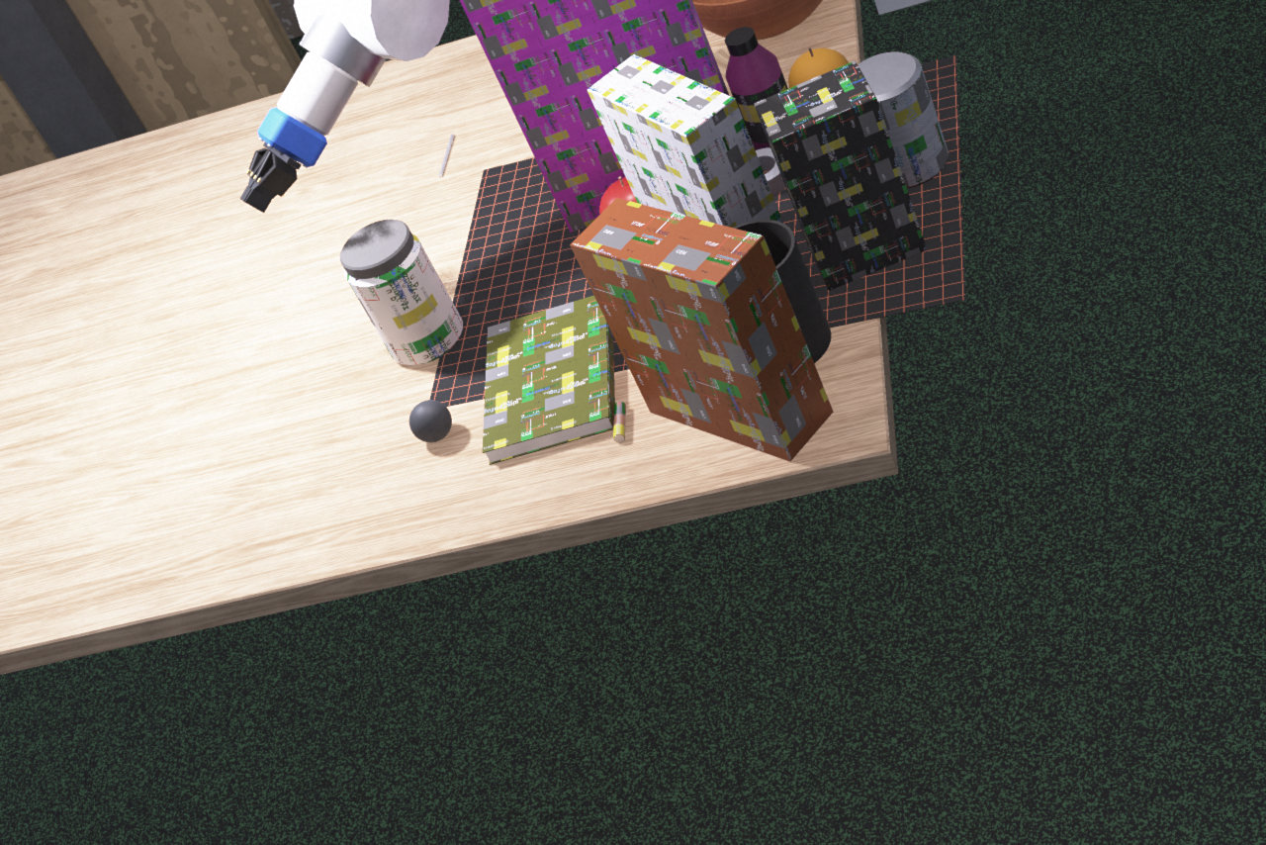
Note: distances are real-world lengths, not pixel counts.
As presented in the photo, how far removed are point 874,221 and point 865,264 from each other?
0.152ft

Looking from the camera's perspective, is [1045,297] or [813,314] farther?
[1045,297]

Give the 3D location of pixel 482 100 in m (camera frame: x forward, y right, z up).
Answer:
(2.327, -0.171, 0.365)

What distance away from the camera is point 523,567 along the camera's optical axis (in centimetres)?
295.6

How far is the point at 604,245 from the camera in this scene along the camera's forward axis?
5.543 feet

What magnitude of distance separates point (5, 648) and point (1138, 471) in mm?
1467

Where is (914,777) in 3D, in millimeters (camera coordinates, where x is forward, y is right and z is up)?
(2455, 337, -424)

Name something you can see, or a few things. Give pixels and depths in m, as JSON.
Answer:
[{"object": "jar", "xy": [401, 292], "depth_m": 1.942}, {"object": "book", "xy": [548, 380], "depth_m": 1.892}]

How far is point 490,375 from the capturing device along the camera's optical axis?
1929mm

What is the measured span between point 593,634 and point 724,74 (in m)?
0.970

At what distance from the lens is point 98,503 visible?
6.666 feet

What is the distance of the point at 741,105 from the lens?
6.633ft

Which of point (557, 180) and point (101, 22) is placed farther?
point (101, 22)

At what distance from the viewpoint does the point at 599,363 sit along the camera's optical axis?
1.884 m

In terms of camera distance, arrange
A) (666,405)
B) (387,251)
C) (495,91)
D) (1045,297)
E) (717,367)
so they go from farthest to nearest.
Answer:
(1045,297)
(495,91)
(387,251)
(666,405)
(717,367)

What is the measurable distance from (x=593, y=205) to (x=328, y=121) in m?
0.283

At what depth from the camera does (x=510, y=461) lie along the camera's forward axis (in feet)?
6.089

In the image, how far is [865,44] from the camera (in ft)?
11.841
